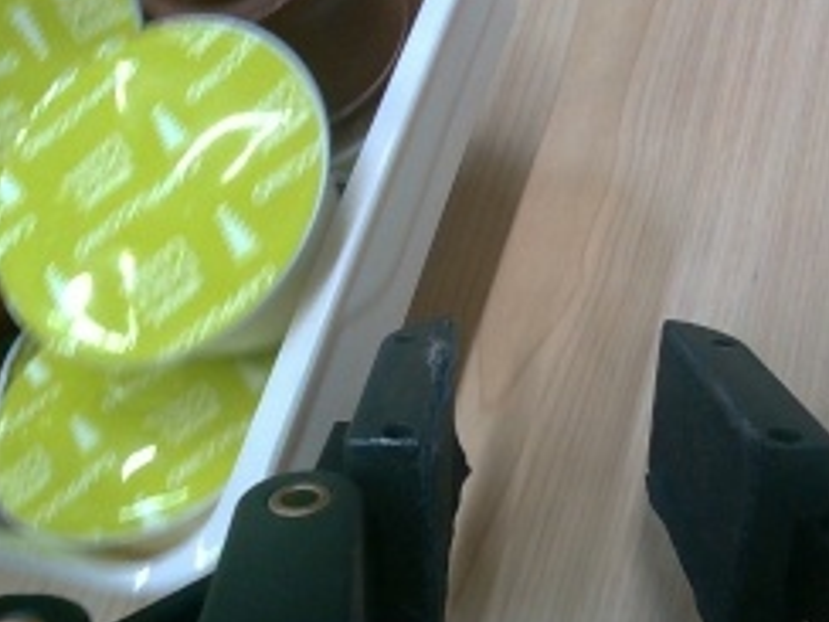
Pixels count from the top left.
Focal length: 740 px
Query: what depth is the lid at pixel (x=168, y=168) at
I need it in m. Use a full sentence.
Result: The camera is separated from the lid at pixel (x=168, y=168) by 0.109 m.
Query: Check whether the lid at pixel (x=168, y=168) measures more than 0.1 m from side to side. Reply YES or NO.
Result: NO
